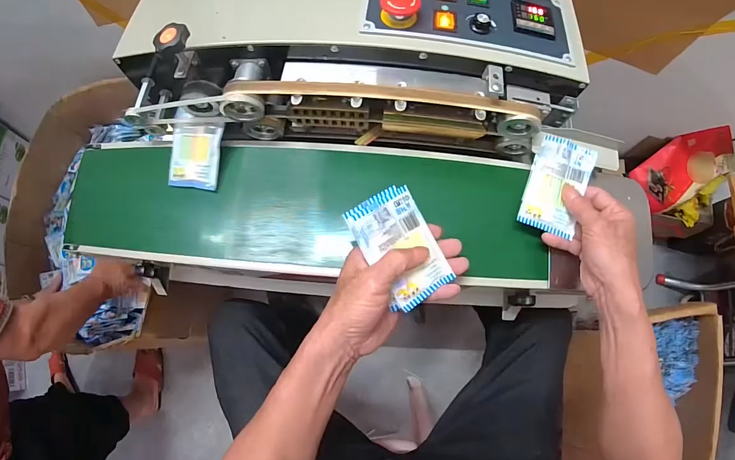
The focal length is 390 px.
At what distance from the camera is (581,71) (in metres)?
0.354

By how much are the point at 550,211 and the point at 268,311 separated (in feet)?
1.525

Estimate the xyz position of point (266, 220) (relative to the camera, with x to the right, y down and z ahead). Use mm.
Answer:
(-114, -11, 432)

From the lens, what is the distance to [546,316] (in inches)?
22.84

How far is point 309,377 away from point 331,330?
4.9 centimetres

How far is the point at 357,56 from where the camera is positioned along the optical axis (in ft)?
1.217

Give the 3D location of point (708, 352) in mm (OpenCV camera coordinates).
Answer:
(677, 244, 536)

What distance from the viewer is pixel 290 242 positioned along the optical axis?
0.426 m

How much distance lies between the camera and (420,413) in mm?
824

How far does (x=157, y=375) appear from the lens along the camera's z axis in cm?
99.6

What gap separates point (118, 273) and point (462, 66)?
69.2 cm

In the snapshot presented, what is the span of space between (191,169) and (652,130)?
963mm

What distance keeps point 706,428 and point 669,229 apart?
0.649 m

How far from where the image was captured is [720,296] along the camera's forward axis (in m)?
0.990

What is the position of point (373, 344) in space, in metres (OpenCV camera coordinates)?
(0.004, 0.107, 0.359)

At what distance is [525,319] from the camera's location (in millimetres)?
583

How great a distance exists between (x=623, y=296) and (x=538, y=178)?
157 millimetres

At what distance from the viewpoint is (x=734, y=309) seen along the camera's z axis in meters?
0.985
